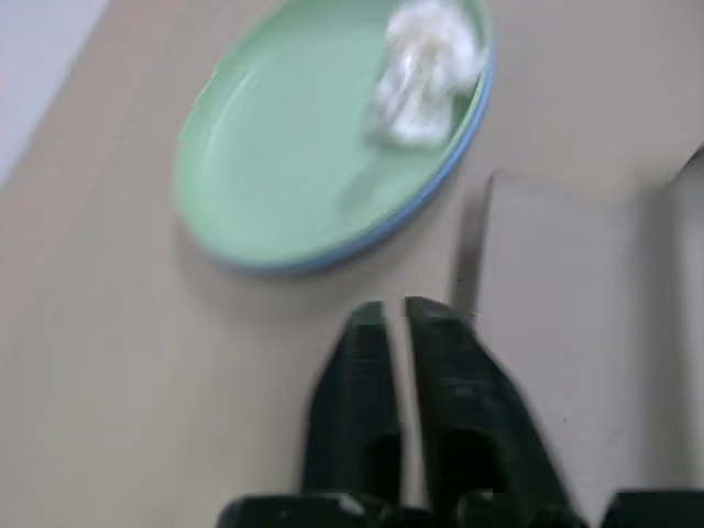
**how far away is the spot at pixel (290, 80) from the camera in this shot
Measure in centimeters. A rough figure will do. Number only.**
28

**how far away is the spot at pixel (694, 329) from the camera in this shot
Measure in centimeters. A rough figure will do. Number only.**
14

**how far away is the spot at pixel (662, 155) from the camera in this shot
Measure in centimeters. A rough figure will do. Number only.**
16

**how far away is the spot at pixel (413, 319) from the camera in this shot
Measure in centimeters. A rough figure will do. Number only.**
9

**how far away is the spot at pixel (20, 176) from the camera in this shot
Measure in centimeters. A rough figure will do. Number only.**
45

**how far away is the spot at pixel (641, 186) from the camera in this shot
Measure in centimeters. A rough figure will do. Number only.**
16

